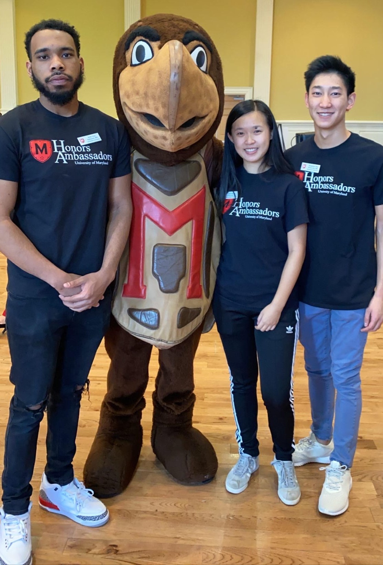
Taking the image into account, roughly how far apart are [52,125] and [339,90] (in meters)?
0.82

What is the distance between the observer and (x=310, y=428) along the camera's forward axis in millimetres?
1921

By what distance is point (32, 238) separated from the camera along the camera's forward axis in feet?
4.18

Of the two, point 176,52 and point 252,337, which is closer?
point 176,52

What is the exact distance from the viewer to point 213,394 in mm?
2373

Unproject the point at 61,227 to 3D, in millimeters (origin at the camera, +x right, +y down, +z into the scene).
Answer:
(-334, -143, 1277)

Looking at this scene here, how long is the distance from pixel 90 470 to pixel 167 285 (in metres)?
0.68

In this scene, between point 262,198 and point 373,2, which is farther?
point 373,2

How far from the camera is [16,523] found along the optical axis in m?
1.36

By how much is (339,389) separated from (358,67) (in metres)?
6.02

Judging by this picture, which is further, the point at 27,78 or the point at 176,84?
the point at 27,78

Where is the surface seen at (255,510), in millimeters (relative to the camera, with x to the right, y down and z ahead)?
(206, 730, 1592)

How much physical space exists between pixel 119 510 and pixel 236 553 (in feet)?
1.30

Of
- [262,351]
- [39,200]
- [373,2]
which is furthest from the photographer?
[373,2]

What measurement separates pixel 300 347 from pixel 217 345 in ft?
1.64

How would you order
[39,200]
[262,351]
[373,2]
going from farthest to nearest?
1. [373,2]
2. [262,351]
3. [39,200]

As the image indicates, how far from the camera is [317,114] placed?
56.7 inches

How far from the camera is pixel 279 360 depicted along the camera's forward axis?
1.50 metres

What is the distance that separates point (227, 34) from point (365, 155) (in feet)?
18.9

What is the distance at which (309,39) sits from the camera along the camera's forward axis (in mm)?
6391

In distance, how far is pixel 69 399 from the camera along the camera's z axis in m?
1.47

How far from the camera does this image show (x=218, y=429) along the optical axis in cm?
207

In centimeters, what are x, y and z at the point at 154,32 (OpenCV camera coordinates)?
(-11, -73, 146)
